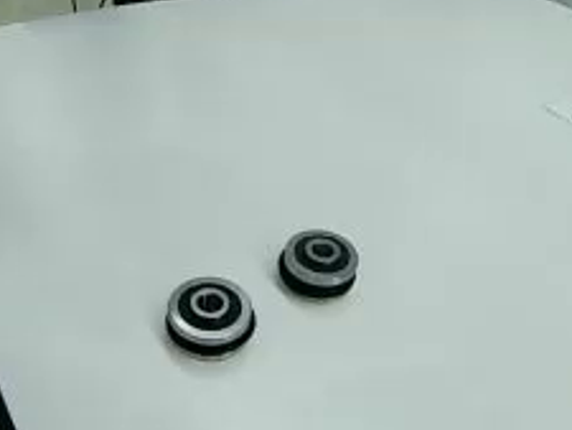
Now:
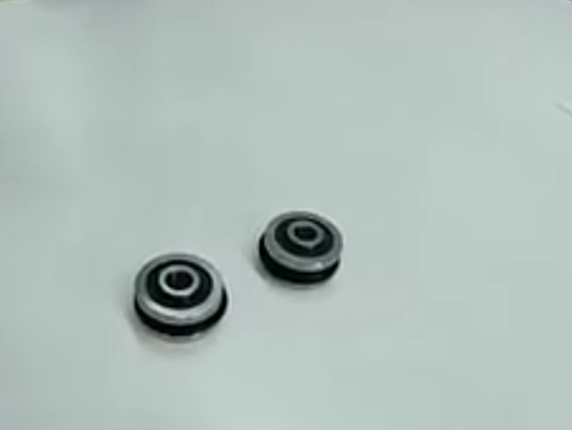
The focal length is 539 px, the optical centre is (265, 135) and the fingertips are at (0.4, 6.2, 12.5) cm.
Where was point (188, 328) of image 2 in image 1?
[219, 348]
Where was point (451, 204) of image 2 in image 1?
[454, 214]
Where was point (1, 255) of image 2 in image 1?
[28, 285]
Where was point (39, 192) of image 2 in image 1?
[57, 220]
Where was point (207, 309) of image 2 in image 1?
[237, 329]
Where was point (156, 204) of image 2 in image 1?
[174, 228]
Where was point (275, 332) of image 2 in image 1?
[301, 348]
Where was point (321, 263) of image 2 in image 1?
[339, 278]
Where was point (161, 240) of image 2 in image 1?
[189, 264]
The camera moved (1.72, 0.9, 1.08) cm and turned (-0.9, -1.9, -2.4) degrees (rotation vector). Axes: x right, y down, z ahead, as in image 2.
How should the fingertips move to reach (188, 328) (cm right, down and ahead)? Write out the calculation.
Match in image 1: (219, 348)
Lens distortion: large, but it has little effect on this depth
With the camera's turn undone = (219, 348) rotated by (0.9, 1.9, 2.4) degrees = (229, 336)
Disparity in x = 229 - 188 = 41 px
Pixels from centre = 229 - 265 = -36 px
Depth = (focal length · move right - pixels from centre · move ahead) / disparity = (539 · 1.72 - (-36) · 1.08) / 41 = (927.08 - (-38.88)) / 41 = 965.96 / 41 = 23.6 cm
Right of the camera ≈ -3.6 cm
Down from the camera ≈ 8.9 cm
From the fingertips = (right, down, depth) - fingertips = (-3.6, 8.9, 23.6) - (0.4, 6.2, 12.5) = (-4.0, 2.7, 11.1) cm
Between the fingers? no
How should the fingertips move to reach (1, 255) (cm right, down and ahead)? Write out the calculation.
Match in image 1: (28, 285)
Lens distortion: too large to triangulate
Depth by eye ≈ 26.1 cm
Right of the camera ≈ -14.3 cm
Down from the camera ≈ 6.5 cm
From the fingertips = (right, down, depth) - fingertips = (-14.3, 6.5, 26.1) - (0.4, 6.2, 12.5) = (-14.7, 0.3, 13.6) cm
Between the fingers? no
